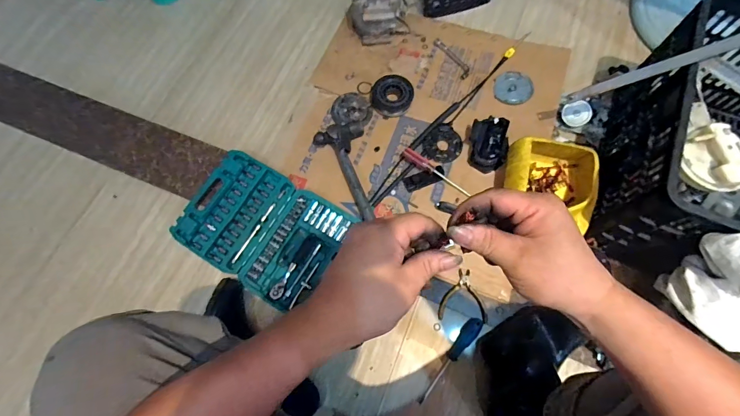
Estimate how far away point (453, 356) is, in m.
0.70
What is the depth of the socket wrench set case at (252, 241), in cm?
81.1
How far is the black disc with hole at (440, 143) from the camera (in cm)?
86.3
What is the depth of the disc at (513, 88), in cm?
91.4
